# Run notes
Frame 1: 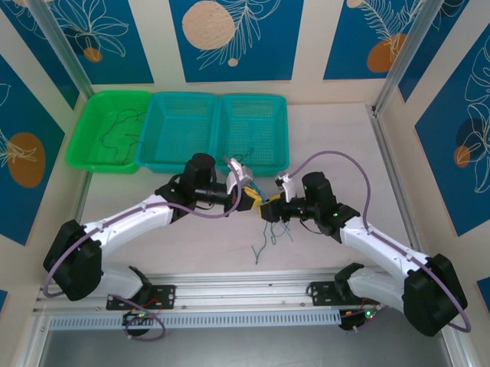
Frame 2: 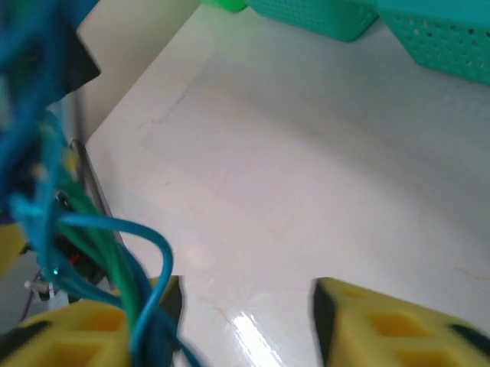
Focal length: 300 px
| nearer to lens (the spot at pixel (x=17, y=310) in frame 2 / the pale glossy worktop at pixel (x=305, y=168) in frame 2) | pale glossy worktop at pixel (x=305, y=168) in frame 2 |
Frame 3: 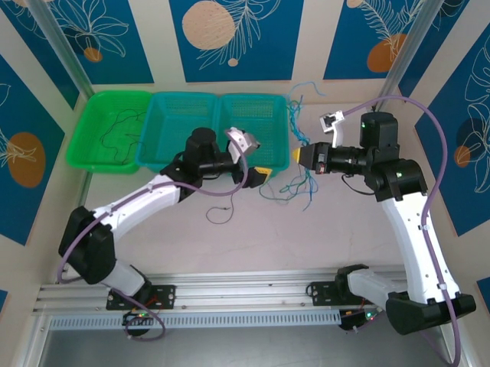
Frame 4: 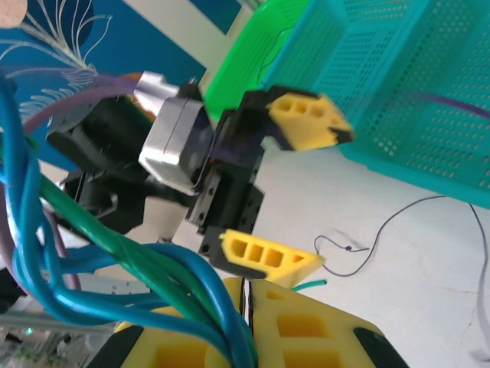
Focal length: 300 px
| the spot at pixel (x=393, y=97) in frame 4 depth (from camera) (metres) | 0.438 |
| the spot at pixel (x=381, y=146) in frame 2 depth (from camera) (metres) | 0.254 |
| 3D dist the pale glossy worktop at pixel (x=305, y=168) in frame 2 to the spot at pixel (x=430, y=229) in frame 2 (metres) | 0.116 |
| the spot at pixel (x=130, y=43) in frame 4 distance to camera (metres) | 0.711 |
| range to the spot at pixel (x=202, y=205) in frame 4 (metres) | 0.221 |
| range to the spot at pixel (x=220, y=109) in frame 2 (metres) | 0.409 |
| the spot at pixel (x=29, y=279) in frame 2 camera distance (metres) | 0.494 |
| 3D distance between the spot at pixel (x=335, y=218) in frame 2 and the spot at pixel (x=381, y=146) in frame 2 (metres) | 0.073 |
